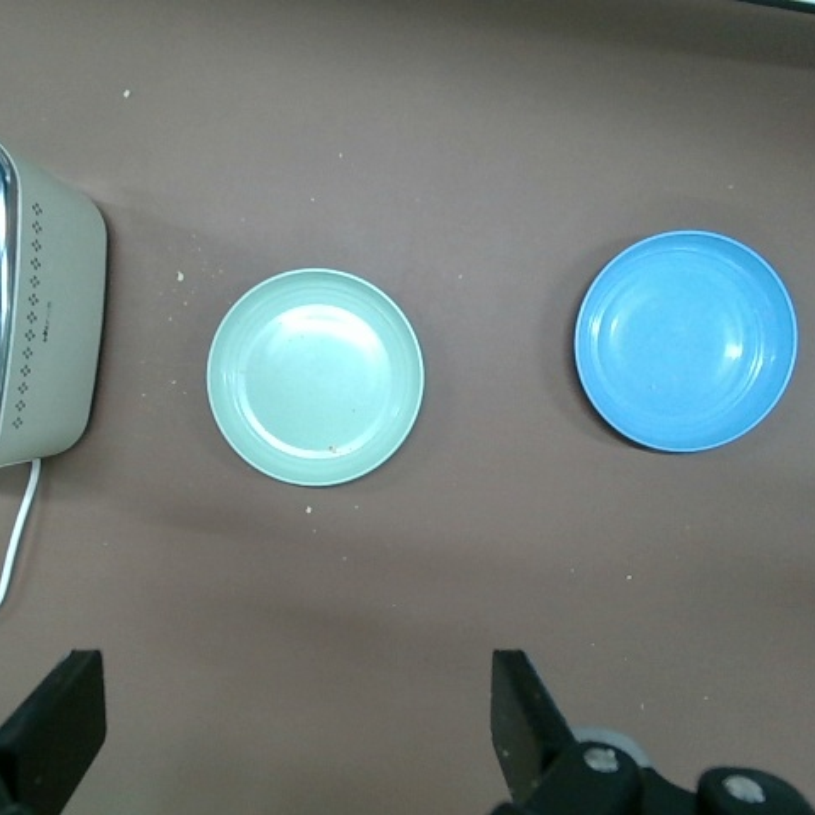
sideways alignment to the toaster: Left: 0.22 meters.
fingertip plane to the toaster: 0.33 meters.
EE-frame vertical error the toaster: Up: 0.15 meters.
